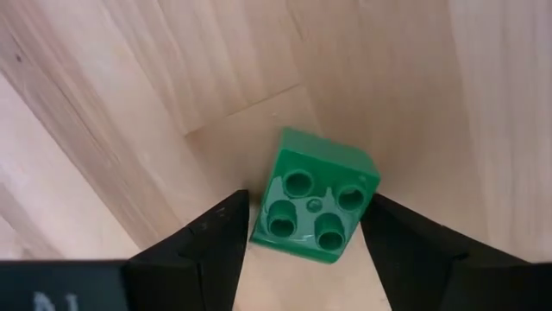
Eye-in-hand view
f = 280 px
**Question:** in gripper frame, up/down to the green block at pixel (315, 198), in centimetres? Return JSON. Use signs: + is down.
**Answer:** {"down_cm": -1.3}

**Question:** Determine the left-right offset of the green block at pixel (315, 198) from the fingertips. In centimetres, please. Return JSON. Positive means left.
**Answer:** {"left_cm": -0.2}

